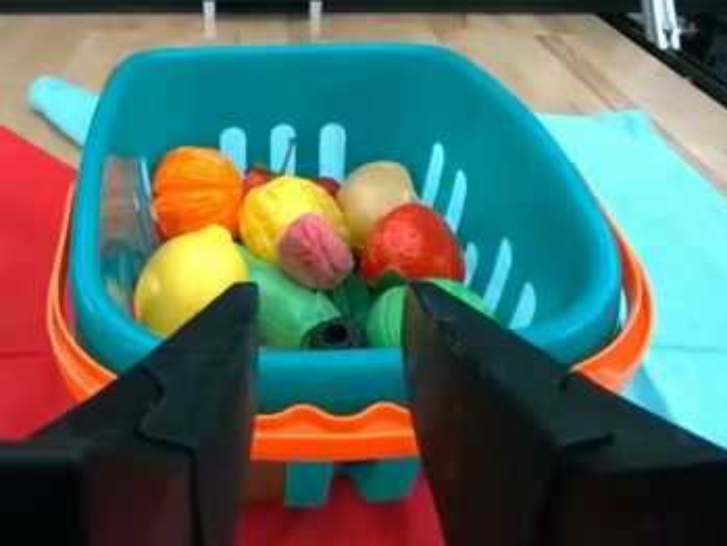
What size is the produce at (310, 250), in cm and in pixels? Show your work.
Real size ≈ 3.0 cm
Opposite edges: (287, 227), (340, 280)
Size in the image = sqrt((340 - 287)^2 + (280 - 227)^2) = 75 px
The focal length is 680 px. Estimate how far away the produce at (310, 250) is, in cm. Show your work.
Distance from the camera = focal length * real size / size in the image = 680 * 3.0 / 75 = 27.2 cm
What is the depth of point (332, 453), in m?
0.157
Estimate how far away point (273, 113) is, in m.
0.360
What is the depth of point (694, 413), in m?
0.261
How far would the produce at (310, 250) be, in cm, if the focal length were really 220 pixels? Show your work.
Distance from the camera = focal length * real size / size in the image = 220 * 3.0 / 75 = 8.8 cm
